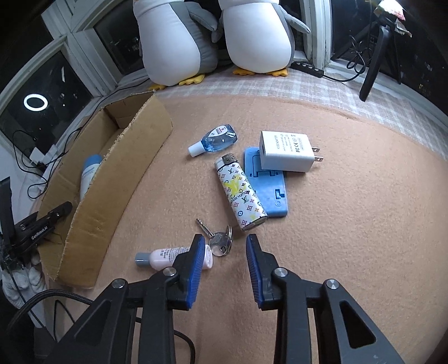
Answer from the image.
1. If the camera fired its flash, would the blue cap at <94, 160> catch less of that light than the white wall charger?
yes
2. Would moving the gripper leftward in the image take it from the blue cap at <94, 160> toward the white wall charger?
no
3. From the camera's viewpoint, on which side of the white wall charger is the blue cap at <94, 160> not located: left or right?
right
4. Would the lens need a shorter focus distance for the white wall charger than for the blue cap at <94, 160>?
yes
